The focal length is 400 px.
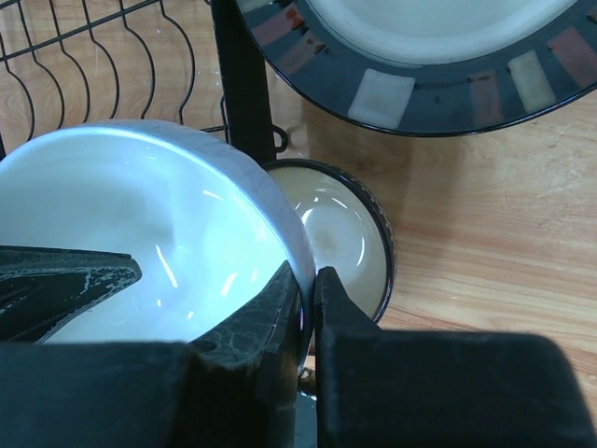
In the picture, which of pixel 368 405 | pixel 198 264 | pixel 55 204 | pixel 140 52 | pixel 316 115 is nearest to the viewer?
pixel 368 405

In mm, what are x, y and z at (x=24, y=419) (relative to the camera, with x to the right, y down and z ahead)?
(-21, 15, 32)

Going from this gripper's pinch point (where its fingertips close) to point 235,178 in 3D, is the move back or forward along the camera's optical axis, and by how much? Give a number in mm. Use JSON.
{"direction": "back", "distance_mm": 37}

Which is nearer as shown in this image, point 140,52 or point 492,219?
point 492,219

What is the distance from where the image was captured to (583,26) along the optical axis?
0.149 meters

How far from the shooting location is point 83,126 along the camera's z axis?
115 millimetres

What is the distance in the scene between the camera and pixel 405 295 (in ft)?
0.858

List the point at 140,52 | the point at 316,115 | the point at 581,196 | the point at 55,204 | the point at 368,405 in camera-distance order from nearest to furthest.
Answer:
the point at 368,405
the point at 55,204
the point at 581,196
the point at 316,115
the point at 140,52

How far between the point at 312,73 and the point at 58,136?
12.4 centimetres

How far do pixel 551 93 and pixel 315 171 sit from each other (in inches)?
4.42

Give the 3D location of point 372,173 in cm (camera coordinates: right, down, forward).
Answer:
(4.8, -3.3, 25.5)

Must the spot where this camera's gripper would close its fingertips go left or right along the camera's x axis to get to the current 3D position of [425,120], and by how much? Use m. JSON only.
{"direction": "right", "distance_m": 0.054}

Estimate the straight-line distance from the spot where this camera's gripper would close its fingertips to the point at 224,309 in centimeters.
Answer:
4.9

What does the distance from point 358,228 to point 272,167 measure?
0.059 meters

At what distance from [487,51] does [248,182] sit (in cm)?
12.9

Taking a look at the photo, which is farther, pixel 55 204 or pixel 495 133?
pixel 495 133

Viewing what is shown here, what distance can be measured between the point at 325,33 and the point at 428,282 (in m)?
0.160

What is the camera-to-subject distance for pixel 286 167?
0.218 meters

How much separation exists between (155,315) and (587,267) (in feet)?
0.740

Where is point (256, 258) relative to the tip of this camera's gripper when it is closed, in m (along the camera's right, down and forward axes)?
(-0.021, -0.003, 0.016)

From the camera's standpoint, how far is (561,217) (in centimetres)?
21.2

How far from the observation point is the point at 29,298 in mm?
141

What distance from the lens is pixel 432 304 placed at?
0.835 feet

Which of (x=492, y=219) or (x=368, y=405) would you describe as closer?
(x=368, y=405)

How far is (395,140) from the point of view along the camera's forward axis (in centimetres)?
24.4

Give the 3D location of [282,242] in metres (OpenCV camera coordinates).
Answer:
(-0.004, 0.005, 0.114)

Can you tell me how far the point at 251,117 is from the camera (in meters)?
0.230
